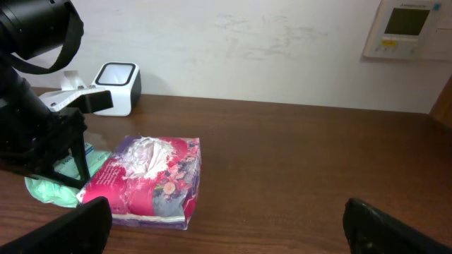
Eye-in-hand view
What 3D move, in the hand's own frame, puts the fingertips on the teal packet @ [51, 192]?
Left 8 inches / down 4 inches / forward 5 inches
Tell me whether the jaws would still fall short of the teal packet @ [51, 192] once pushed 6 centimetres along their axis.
Yep
